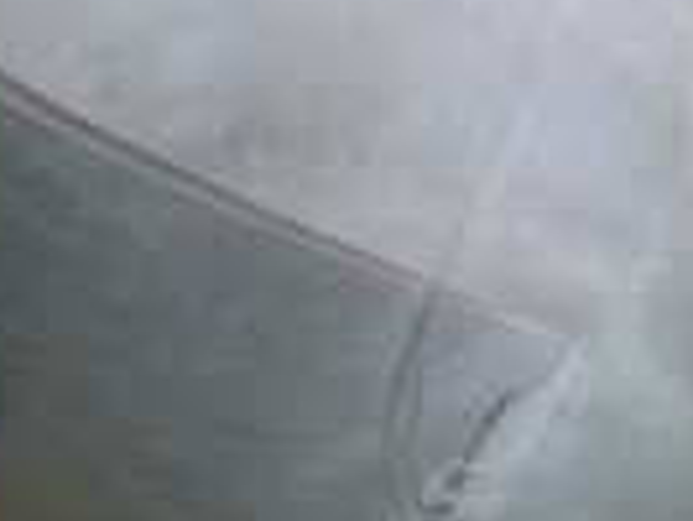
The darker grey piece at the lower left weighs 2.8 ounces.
Depth reading at the spot near 216,388? Tell me briefly.
Depth: 7.4cm.
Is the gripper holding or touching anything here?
No gripper can be made out in this view, so nothing is seen being held or touched.
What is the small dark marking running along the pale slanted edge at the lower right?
It is a line of blurry printed lettering that seems to end in "IN CHINA".
How distant is point 653,388 from point 80,351? Tell me briefly.
Estimated: 4.0cm.
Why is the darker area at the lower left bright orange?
It's grey, not orange.
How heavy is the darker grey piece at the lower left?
It weighs 2.8 ounces.
Work out how far point 409,44 is from the camera's viewpoint. Tell me briefly.
Around 7.3cm.
